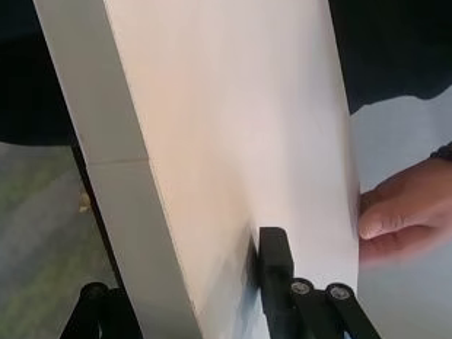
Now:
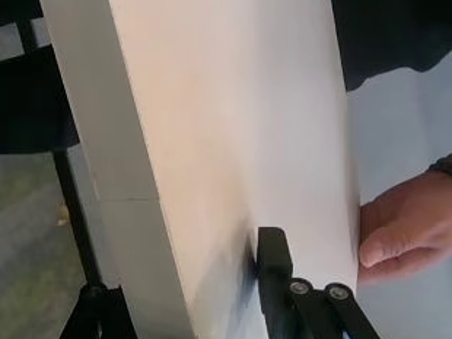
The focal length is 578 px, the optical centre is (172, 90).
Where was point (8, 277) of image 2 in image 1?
[36, 263]
